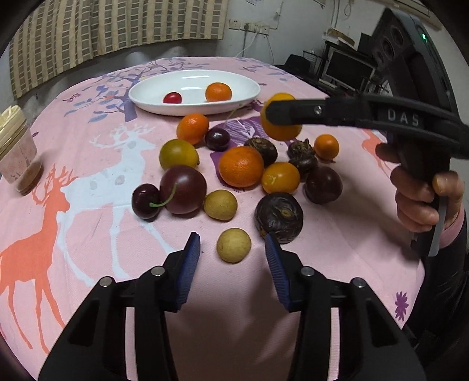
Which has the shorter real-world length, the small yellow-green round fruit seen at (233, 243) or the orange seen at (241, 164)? the small yellow-green round fruit
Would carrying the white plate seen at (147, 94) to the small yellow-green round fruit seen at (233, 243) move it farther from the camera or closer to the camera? closer
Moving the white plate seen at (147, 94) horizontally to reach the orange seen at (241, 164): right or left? right
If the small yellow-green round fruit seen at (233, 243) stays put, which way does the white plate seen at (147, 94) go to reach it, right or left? right
